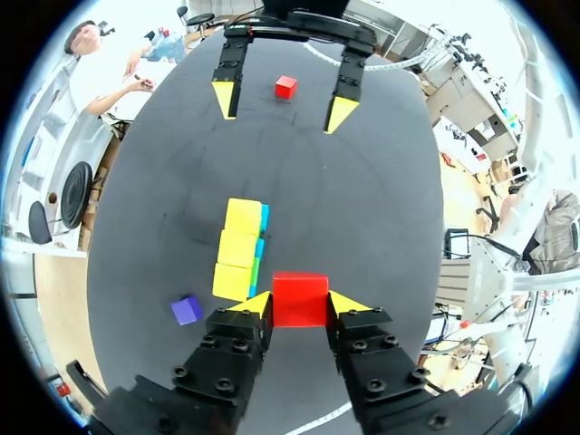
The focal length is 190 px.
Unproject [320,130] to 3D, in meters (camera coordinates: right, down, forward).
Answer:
(0.037, -0.158, 0.301)

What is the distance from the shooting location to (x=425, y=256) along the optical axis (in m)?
0.294

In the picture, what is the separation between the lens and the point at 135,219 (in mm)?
225

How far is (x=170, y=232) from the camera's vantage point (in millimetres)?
235

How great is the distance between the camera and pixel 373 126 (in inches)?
12.77

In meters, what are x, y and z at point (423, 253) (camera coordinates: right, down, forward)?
(0.230, 0.058, 0.294)

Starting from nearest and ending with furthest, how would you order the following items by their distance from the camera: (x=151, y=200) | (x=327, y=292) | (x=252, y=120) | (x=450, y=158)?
1. (x=327, y=292)
2. (x=151, y=200)
3. (x=252, y=120)
4. (x=450, y=158)

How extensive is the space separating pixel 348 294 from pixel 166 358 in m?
0.319

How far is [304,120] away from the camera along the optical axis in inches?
11.84

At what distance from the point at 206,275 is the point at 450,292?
2.305 ft

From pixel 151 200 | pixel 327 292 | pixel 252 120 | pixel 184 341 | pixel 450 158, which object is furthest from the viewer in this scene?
pixel 450 158

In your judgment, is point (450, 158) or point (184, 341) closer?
point (184, 341)

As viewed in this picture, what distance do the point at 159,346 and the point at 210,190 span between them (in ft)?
0.890

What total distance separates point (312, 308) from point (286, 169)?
8.66 inches

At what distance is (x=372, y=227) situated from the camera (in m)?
0.285

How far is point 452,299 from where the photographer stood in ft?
1.460

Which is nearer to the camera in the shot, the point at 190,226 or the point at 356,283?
the point at 190,226

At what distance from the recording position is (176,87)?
276mm

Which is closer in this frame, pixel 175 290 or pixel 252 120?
pixel 175 290

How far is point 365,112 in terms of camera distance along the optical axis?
1.076ft

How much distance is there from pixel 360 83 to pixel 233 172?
20.9 centimetres

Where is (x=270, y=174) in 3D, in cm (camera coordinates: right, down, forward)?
(-4.2, -7.0, 27.4)

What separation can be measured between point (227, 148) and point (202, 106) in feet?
0.396
